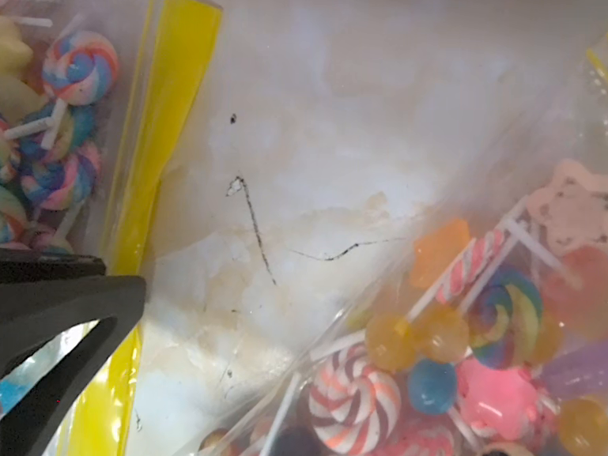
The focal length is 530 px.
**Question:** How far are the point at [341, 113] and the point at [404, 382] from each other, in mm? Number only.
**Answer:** 77

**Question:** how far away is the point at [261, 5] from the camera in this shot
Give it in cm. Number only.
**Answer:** 17.3

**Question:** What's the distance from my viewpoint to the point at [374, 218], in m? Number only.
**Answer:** 0.165

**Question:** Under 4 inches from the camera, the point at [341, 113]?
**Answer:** no

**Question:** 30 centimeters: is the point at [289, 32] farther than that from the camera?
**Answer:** no

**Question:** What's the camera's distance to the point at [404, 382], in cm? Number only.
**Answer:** 15.1

